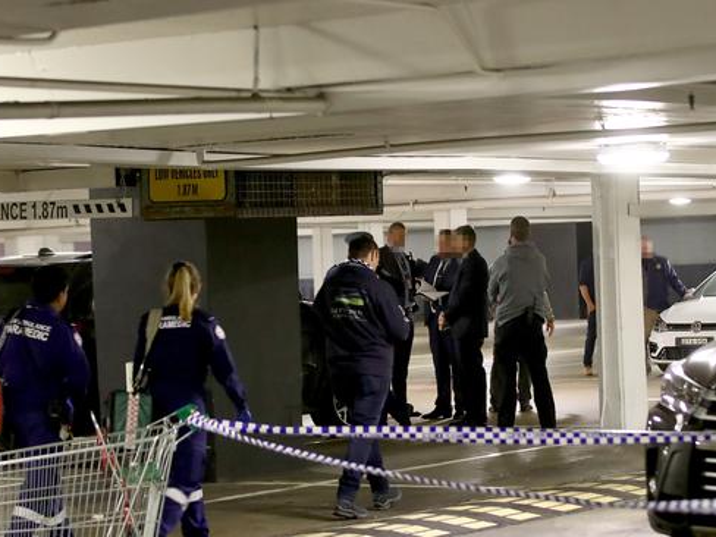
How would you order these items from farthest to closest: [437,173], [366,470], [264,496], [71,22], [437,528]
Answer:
[437,173] → [264,496] → [437,528] → [366,470] → [71,22]

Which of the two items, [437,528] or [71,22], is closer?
[71,22]

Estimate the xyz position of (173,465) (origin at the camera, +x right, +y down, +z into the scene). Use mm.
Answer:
(-978, 1048, 8284)

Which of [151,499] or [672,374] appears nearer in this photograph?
[151,499]

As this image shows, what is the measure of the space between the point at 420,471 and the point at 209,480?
162 cm

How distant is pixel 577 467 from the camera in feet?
38.4

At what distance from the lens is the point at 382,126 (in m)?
10.1

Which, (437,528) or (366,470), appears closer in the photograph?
(366,470)

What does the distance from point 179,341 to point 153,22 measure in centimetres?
180

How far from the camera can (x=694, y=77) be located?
7597 mm

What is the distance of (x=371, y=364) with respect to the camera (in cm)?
1001

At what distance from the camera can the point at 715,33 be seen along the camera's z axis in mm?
7400

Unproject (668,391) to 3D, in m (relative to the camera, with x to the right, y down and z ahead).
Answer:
(1.63, 0.64, 8.17)

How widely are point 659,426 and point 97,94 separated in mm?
3529

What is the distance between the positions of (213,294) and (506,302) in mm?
3279

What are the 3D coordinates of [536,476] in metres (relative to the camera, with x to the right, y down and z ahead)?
(1.32, 1.53, 11.46)

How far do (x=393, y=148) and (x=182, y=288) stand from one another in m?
2.91

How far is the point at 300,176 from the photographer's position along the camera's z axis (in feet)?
40.3

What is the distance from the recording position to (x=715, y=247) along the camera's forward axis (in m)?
36.5

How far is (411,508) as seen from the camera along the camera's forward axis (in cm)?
1021

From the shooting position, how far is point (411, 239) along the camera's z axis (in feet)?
134

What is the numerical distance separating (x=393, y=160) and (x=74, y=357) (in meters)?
4.40

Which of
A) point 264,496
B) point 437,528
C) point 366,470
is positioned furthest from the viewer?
point 264,496
